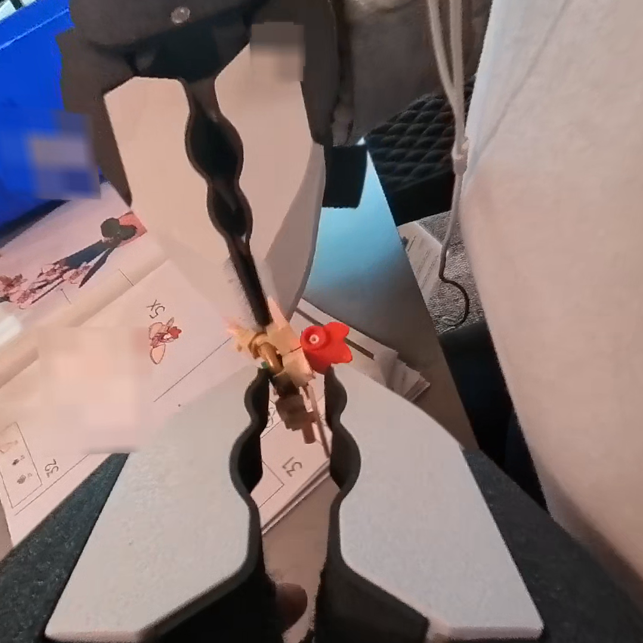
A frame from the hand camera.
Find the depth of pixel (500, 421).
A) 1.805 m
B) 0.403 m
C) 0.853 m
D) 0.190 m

D)

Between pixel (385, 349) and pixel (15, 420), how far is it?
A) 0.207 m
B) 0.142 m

A)

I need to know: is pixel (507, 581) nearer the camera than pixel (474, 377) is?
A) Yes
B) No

A)

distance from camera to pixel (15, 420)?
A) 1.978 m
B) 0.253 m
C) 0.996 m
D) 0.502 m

B)

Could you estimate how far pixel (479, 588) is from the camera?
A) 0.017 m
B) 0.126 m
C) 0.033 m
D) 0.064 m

D)

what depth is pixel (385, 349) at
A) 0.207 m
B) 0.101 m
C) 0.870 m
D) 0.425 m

A)

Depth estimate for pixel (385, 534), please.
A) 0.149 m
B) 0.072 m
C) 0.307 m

B)

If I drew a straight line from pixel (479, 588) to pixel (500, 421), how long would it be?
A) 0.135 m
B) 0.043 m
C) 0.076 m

A)

